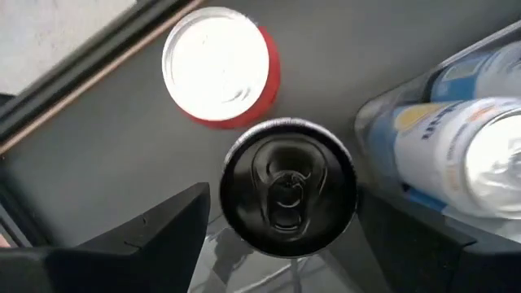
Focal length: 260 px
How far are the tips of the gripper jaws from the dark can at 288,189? 0.010m
